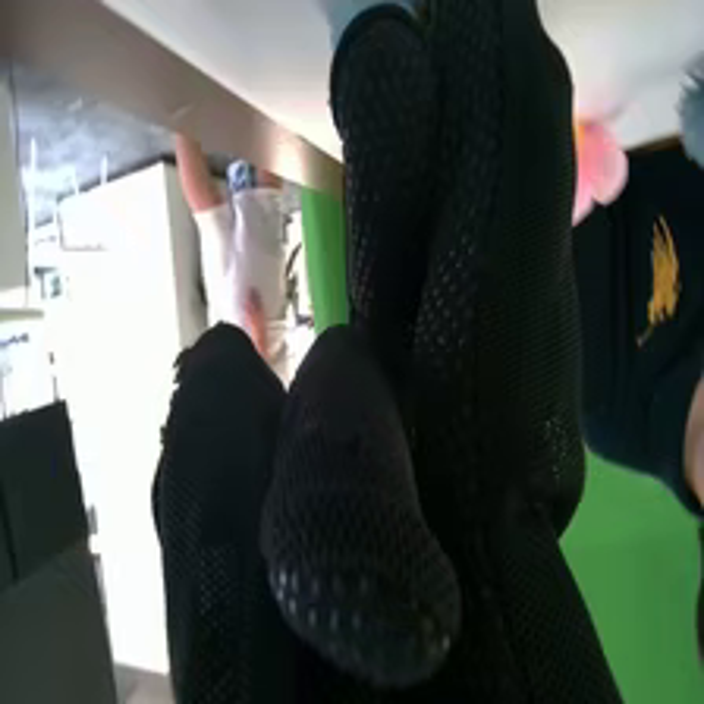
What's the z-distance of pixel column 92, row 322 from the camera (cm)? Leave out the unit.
278
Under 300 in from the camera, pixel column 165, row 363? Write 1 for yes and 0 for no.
1
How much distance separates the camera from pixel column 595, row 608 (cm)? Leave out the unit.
118
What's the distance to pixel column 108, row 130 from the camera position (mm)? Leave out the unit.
2125
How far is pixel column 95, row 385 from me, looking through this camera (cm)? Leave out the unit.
281
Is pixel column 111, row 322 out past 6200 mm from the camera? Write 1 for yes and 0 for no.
0
